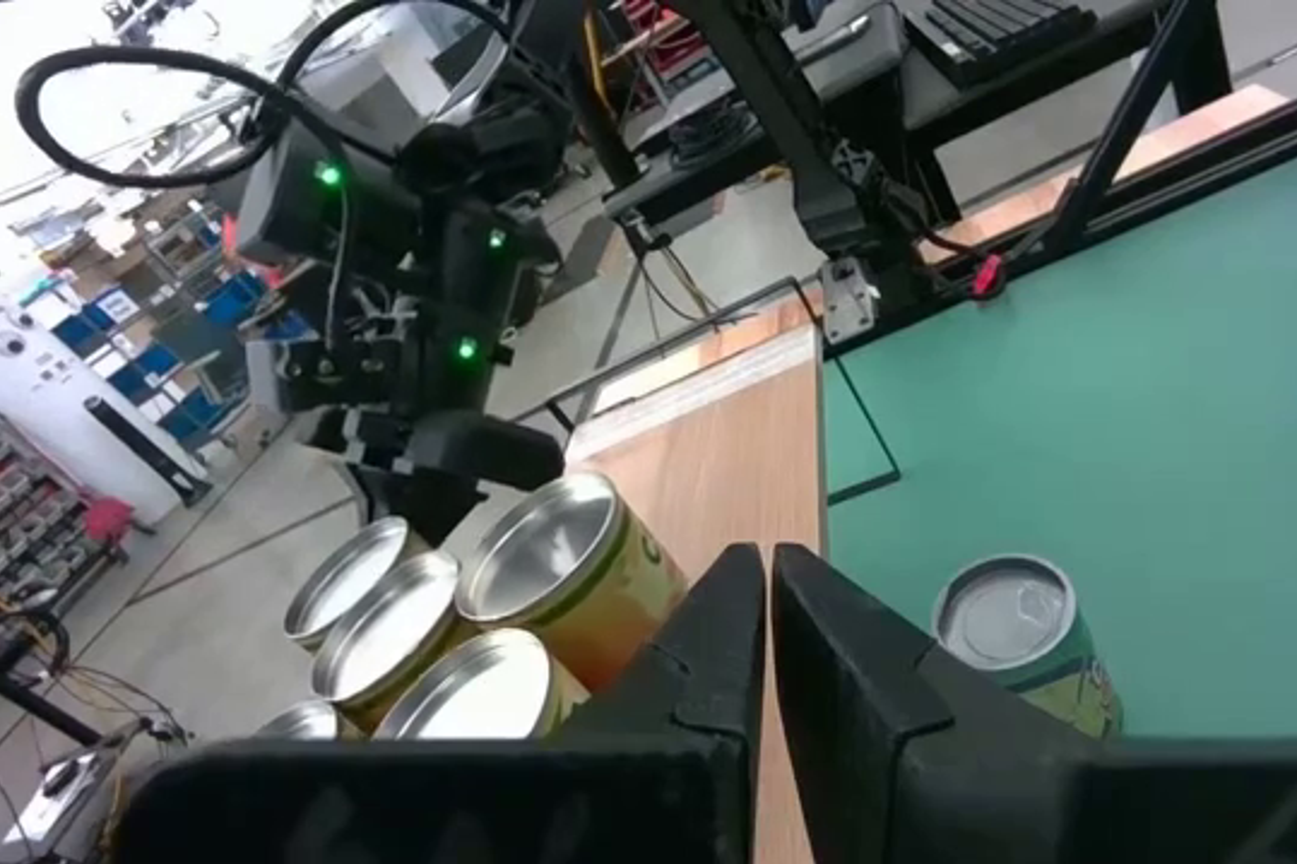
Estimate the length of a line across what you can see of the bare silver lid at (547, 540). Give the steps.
Physical size ≈ 6.4 cm
Endpoints: (458, 600), (616, 495)
Size in pixels = √((616 - 458)² + (600 - 495)²) = 190 px
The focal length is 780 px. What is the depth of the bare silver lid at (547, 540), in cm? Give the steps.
Distance from the camera = focal length × physical size / size in pixels = 780 × 6.4 / 190 = 26.3 cm
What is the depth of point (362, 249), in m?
0.36
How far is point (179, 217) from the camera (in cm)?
501.5
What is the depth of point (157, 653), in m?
3.67
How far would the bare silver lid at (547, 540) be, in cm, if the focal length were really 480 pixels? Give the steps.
Distance from the camera = focal length × physical size / size in pixels = 480 × 6.4 / 190 = 16.2 cm
